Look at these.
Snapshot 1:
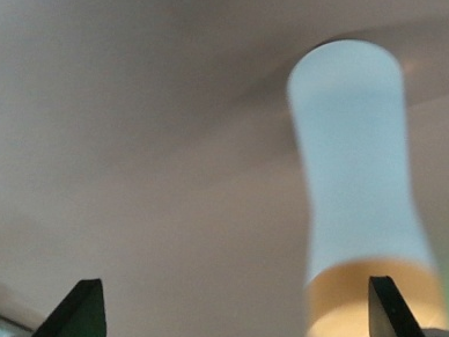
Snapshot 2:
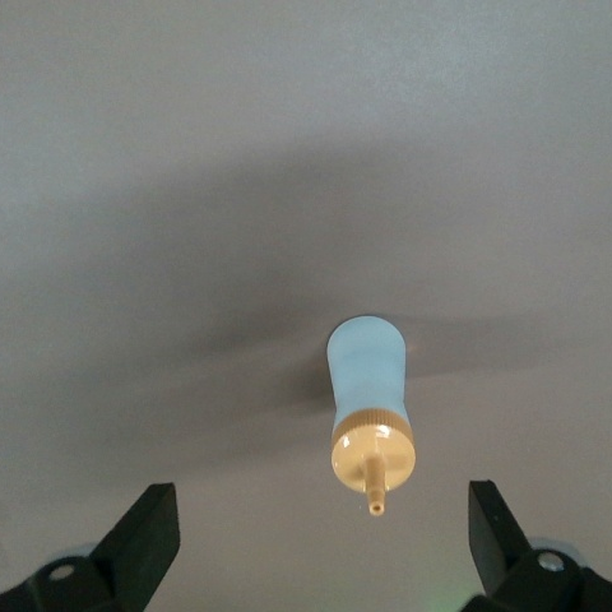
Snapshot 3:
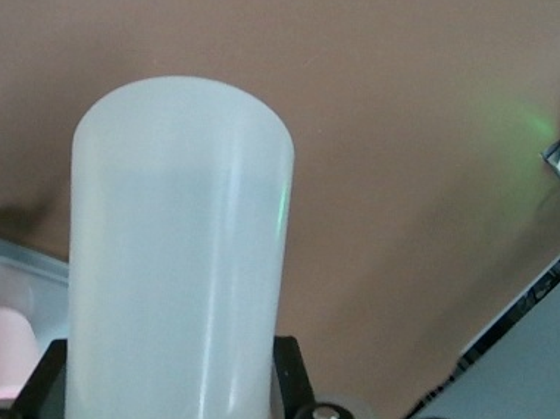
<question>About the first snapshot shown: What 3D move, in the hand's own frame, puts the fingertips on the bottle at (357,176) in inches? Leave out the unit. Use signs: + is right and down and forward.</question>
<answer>+2.0, -1.1, +1.8</answer>
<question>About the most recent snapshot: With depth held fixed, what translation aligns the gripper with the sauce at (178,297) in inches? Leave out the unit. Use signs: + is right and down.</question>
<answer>+0.1, -1.3</answer>
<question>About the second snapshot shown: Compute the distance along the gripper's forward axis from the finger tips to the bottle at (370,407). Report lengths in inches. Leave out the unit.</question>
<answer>5.9</answer>
